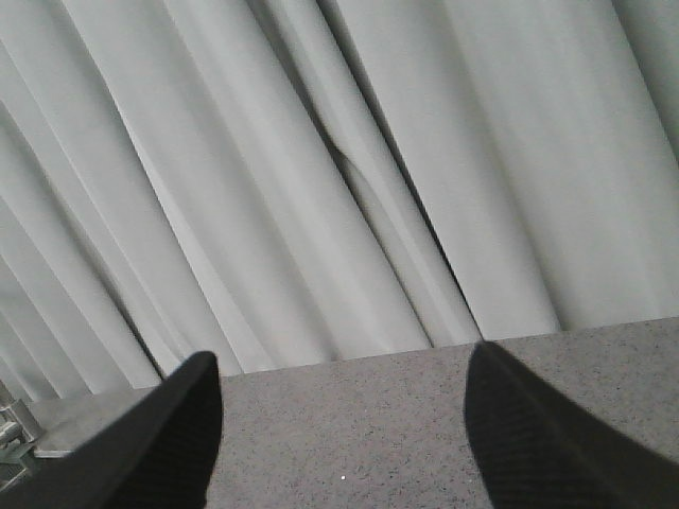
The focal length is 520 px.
Which sits in front relative to the camera, point (502, 420) or point (275, 353)?

Point (502, 420).

So how far away from us is point (554, 72) in this picture in meters?

0.517 m.

For this image, determine the depth of point (69, 476). (in meters)

0.070 m.

Is point (90, 434) farther from the camera than point (524, 80), or is it the other way around?

Point (90, 434).

Estimate the camera's range to point (177, 320). (in meters)

0.903 m.

Distance from point (90, 434) to point (69, 476) in meters?

1.065 m.

Distance of point (554, 72) relative to point (275, 353) in meters?

0.584 m.

